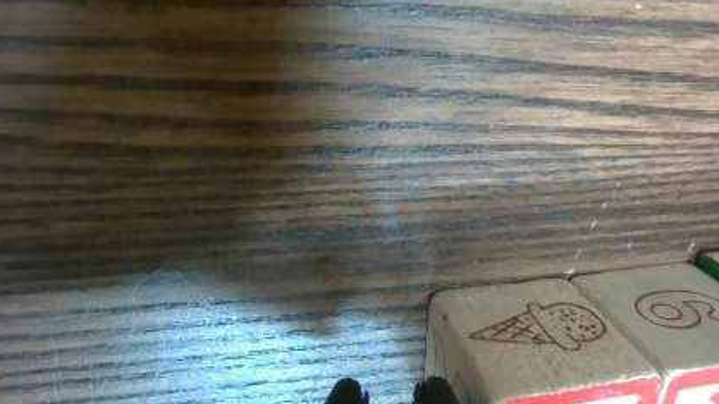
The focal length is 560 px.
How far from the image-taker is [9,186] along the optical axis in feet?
0.280

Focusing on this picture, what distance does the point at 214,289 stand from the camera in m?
0.098

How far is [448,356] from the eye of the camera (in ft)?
0.323

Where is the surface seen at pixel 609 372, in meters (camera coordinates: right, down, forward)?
(0.039, 0.027, 0.085)

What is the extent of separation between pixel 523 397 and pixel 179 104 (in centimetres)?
6.8

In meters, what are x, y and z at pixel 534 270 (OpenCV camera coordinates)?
(0.035, 0.014, 0.110)

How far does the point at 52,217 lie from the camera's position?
8.8 centimetres

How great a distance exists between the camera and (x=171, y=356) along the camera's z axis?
0.102 metres

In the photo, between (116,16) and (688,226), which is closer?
(116,16)

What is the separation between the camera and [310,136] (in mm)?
91

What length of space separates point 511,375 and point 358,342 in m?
0.034

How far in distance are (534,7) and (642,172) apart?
4.0 centimetres

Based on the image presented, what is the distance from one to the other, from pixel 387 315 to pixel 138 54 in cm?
6.3

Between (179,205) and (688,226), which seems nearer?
(179,205)

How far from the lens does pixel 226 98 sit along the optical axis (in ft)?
0.282

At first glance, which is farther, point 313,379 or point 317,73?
point 313,379

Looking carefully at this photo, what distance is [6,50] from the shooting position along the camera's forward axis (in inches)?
3.08

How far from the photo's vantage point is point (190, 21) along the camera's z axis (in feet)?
0.265

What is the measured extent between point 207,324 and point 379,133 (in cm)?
4.6

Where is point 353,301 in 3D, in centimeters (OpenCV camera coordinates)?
(-0.1, 1.9, 10.5)
